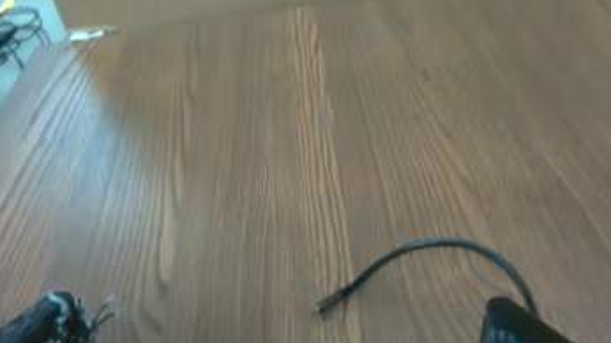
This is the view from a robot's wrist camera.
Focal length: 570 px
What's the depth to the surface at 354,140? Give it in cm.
about 61.6cm
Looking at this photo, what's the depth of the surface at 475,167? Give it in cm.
about 56.9cm
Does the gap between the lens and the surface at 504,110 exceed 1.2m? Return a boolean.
false
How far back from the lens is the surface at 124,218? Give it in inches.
about 22.6in
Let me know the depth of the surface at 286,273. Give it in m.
about 0.508m
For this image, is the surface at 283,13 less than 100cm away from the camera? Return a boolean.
true
